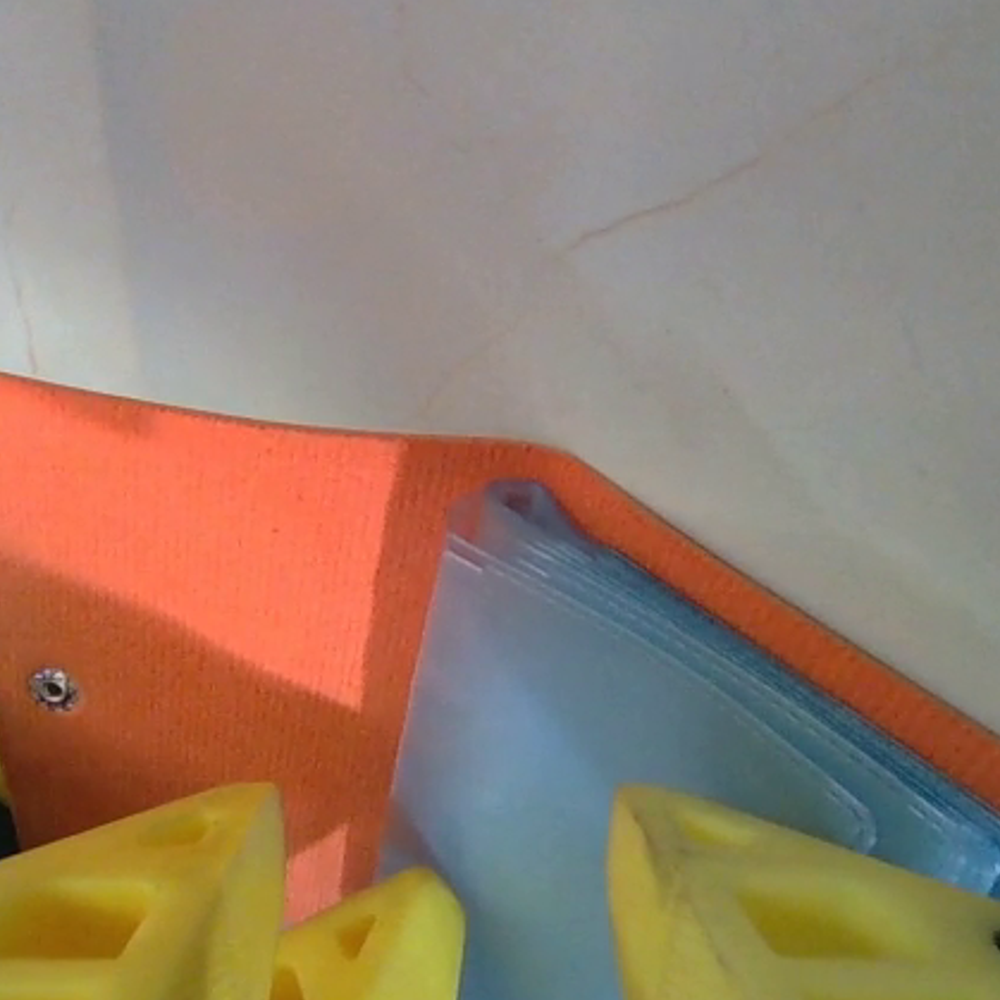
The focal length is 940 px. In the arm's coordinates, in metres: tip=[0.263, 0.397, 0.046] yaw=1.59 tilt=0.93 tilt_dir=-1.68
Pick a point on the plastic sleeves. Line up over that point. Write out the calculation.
Plastic sleeves: at (626, 705)
Where the gripper would land: (609, 743)
Offset right in the image: about 0.001 m
Offset up in the image: about 0.006 m
Image right, in the arm's axes = (cos(yaw), sin(yaw)) = (cos(1.59), sin(1.59)) = (-0.019, 1.000)
Image up, in the arm's axes = (-sin(yaw), cos(yaw)) = (-1.000, -0.019)
Move = offset right * image right + offset up * image up = 0.001 * (-0.019, 1.000) + 0.006 * (-1.000, -0.019) = (-0.006, 0.001) m
Target = tip + move = (0.263, 0.397) + (-0.006, 0.001) = (0.257, 0.398) m
Length of the move = sqrt((-0.006)^2 + 0.001^2) = 0.006 m
Lined up before the move (within 0.02 m)? 0.006 < 0.02, so yes
